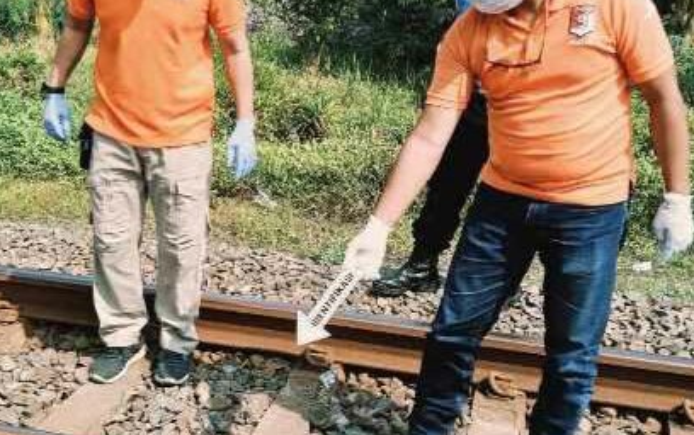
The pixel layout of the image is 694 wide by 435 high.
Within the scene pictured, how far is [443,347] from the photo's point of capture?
387 centimetres

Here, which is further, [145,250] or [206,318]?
[145,250]

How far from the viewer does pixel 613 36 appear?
10.7ft

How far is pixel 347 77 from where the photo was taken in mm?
10895

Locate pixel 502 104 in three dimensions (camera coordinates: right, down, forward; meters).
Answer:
(0.52, -0.38, 3.50)

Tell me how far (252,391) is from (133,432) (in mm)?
597

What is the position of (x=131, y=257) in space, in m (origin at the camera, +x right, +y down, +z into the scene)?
(-1.00, 0.18, 4.82)

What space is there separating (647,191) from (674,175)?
409 centimetres

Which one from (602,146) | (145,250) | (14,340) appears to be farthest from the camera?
(145,250)

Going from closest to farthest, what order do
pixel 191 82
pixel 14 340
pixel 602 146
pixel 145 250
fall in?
pixel 602 146 → pixel 191 82 → pixel 14 340 → pixel 145 250

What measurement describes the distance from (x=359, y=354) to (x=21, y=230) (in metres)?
3.07

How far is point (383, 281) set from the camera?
6059 mm

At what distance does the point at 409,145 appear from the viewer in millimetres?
3638

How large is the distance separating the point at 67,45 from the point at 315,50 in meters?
6.95

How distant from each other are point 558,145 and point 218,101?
6529 mm

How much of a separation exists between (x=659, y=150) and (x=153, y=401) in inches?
97.4

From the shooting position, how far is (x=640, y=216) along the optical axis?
7400 millimetres

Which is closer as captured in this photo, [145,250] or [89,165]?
[89,165]

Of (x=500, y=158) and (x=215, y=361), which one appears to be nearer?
(x=500, y=158)

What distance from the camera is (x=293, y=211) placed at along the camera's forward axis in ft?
25.7

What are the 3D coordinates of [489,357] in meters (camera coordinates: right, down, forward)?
(0.66, 0.66, 4.88)

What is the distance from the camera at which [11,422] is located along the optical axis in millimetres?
4551

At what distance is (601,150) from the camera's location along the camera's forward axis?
3467 mm
